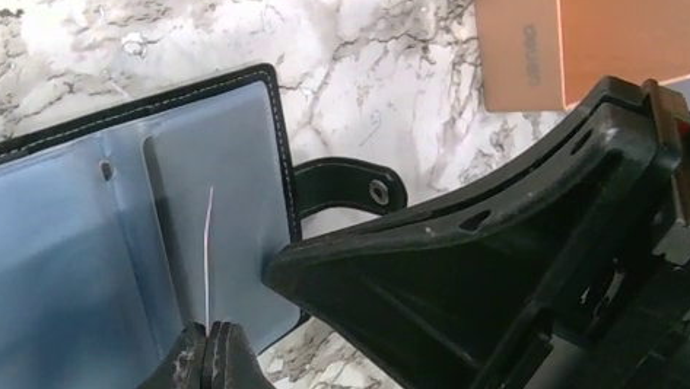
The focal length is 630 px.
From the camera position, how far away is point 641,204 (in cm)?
15.6

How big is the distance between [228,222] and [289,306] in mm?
48

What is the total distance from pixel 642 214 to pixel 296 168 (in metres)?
0.121

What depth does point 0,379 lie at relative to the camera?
0.147 metres

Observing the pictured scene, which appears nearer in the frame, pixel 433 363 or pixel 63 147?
pixel 63 147

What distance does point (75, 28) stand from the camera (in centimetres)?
17.1

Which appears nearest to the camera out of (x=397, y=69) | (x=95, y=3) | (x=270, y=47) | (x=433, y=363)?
(x=95, y=3)

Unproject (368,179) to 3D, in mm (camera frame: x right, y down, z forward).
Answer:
(7, -5, 237)

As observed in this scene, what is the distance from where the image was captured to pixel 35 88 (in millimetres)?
162

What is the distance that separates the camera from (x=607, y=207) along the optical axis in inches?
6.20

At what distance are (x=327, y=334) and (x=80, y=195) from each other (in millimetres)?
142

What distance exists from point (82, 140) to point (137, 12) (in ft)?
0.152

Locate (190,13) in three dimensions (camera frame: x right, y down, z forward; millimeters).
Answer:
(-50, -58, 203)

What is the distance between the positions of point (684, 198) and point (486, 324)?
64 mm

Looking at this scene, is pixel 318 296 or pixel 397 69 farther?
pixel 397 69

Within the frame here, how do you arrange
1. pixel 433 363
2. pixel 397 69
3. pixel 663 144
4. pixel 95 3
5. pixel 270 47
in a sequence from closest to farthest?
pixel 663 144
pixel 95 3
pixel 433 363
pixel 270 47
pixel 397 69

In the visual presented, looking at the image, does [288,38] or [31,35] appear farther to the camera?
[288,38]

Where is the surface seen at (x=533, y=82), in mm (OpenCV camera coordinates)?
(96, -58, 357)

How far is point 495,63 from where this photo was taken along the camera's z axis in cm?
36.4

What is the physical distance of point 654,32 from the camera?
36.5 centimetres

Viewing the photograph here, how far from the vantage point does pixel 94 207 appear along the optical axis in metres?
0.168

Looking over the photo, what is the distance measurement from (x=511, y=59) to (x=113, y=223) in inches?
9.90

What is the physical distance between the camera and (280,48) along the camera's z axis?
0.782 ft
